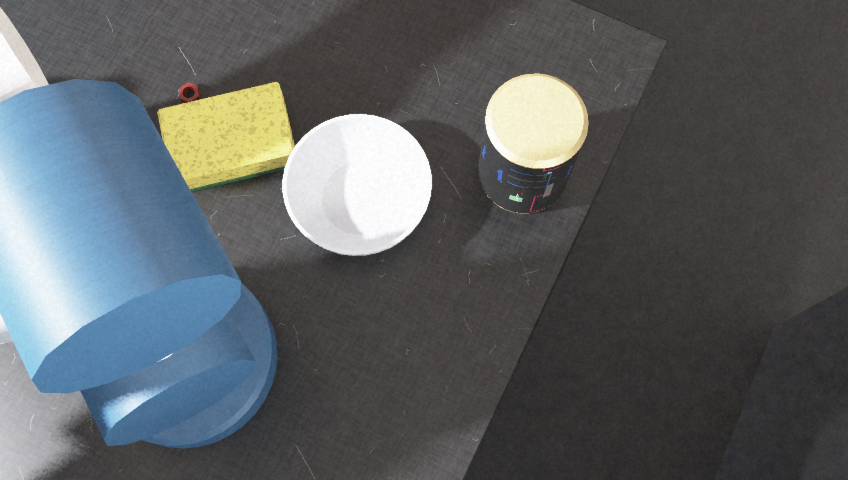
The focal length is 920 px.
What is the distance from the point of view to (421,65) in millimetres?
795

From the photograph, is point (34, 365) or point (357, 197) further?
point (357, 197)

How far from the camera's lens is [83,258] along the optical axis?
39.7 centimetres

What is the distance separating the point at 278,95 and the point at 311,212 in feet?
0.329

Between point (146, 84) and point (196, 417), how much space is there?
296 mm

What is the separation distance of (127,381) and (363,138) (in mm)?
297

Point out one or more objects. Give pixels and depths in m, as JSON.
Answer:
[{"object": "bowl", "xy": [357, 184], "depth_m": 0.760}, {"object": "nut", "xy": [187, 89], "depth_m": 0.785}]

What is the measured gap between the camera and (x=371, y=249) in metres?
0.707

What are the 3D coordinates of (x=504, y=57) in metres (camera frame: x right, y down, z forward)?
(0.069, -0.157, 0.797)

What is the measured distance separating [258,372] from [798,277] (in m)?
0.956

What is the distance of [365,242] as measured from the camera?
739 millimetres

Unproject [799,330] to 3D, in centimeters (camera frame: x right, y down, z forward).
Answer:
(49.2, 11.9, 121.2)

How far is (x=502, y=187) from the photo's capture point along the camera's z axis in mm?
712

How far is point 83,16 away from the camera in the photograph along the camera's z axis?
2.659 feet

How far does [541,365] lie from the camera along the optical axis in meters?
1.326

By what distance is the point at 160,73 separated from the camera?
794 mm

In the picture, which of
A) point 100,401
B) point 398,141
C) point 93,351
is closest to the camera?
point 93,351

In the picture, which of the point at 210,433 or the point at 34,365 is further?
the point at 210,433
